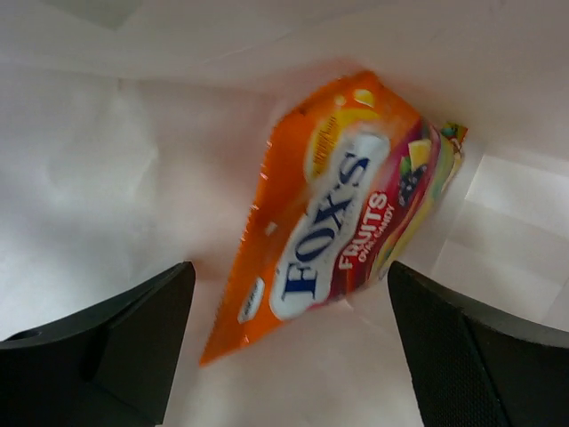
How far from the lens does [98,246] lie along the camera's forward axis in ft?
0.430

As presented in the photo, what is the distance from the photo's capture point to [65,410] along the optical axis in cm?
6.7

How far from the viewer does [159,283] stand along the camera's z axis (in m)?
0.114

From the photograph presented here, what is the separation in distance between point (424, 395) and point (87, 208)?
0.133 m

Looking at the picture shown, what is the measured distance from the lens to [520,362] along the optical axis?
0.203ft

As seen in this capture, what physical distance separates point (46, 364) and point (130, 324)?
1.19 inches

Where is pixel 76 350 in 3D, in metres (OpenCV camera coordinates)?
(-0.043, 0.026, 0.069)

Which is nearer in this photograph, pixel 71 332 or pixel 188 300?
pixel 71 332

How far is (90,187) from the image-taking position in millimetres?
131

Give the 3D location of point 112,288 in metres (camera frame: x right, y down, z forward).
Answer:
(-0.069, 0.027, 0.134)

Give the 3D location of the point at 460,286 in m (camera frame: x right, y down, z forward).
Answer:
(0.107, 0.042, 0.220)

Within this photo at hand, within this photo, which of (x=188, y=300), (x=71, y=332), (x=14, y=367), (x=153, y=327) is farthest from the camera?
(x=188, y=300)

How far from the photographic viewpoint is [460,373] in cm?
8.4

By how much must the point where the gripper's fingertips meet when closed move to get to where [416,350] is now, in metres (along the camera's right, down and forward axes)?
(0.042, 0.025, -0.036)

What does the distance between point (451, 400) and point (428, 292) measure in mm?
29

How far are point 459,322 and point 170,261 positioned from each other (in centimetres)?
11.2

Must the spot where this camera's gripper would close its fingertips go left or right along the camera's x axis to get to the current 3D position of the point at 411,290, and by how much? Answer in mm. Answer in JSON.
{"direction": "right", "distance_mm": 42}

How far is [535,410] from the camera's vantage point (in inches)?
2.43

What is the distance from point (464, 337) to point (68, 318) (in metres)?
0.095

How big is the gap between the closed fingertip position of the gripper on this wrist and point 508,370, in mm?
95

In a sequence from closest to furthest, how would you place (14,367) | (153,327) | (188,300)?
(14,367) → (153,327) → (188,300)

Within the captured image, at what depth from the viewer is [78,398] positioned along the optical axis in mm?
70

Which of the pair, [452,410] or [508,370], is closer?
[508,370]

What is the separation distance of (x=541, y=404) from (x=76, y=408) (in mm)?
87

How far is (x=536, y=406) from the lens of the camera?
61 millimetres
